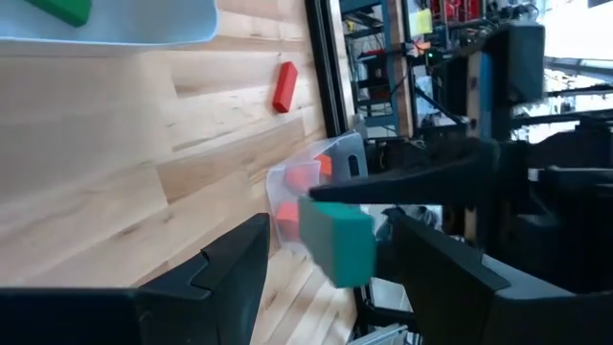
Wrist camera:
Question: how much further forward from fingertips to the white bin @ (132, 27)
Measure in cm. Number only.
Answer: 17.5

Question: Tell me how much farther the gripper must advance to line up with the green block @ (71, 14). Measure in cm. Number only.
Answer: 12.8

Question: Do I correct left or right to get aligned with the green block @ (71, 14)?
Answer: left

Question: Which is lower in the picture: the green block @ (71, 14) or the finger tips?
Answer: the finger tips

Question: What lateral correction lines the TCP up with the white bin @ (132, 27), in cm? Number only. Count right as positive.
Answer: -15.2

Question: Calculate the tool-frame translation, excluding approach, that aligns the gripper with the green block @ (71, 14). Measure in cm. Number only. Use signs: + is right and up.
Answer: (-16.6, 8.6)

